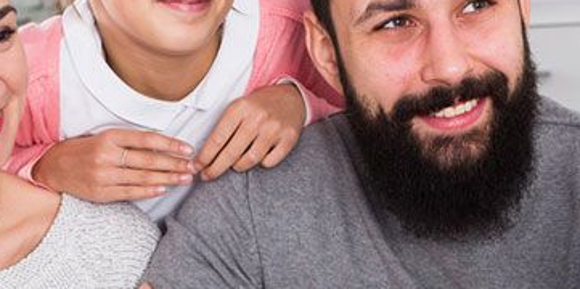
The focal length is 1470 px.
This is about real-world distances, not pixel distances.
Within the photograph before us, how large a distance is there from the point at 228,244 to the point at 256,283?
5 cm

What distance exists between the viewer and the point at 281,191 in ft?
5.40

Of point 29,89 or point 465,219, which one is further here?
point 29,89

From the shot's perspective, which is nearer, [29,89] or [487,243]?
[487,243]

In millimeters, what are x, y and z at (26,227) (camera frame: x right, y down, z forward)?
(-298, 94, 1669)

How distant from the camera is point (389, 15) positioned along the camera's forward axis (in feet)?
5.14

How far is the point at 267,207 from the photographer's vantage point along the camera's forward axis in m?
1.63

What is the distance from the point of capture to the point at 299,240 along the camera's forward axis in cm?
161

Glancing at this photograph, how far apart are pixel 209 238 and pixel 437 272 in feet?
0.82

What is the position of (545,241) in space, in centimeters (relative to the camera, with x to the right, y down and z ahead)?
(27, 10, 156)

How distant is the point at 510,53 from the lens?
156cm

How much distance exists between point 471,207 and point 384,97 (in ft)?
0.52

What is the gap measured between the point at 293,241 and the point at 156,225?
0.21 meters

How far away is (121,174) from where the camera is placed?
1678mm

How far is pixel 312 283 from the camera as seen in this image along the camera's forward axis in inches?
62.7

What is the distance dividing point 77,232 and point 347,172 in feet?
1.02

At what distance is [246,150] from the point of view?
1665 millimetres

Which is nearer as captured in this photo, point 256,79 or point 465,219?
point 465,219

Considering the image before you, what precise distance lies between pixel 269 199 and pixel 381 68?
0.65 feet

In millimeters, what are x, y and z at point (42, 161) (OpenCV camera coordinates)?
(-293, 20, 1752)

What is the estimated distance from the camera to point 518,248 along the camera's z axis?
1.56m
